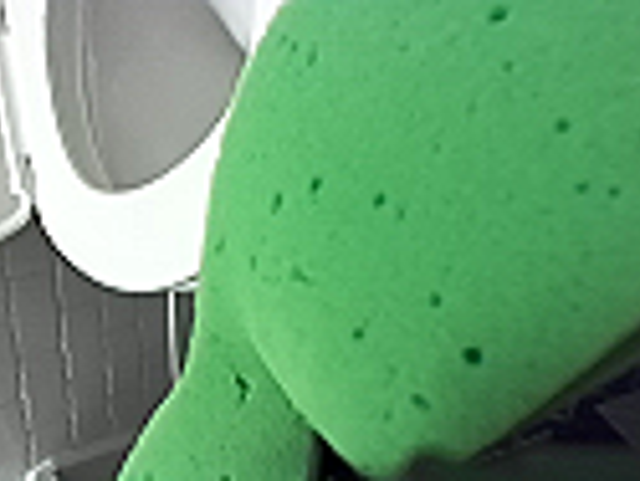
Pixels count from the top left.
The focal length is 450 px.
I need to know if pixel 17,381 is closer than 18 inches to the camera. Write 1 for yes and 0 for no.
0
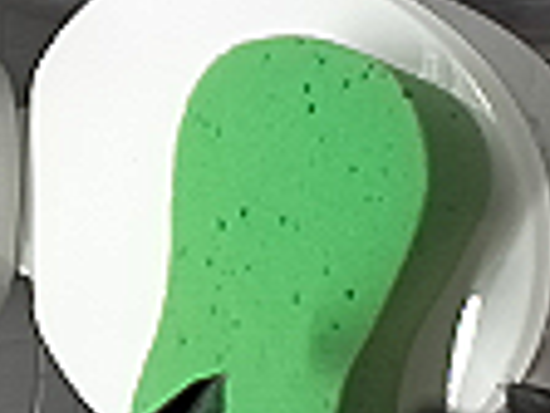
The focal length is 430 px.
I need to know if pixel 179,312 is closer than 10 inches to the camera. Write 1 for yes and 0 for no.
1
